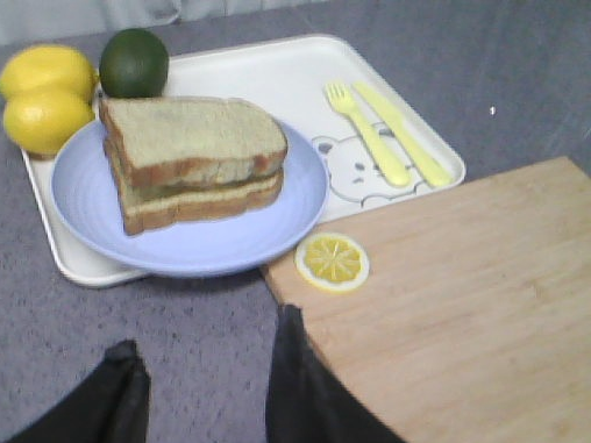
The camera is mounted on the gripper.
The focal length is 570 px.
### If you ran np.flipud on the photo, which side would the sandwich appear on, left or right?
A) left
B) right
A

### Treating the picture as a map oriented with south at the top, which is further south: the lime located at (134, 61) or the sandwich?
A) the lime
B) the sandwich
A

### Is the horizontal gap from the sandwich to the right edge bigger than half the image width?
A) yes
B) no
A

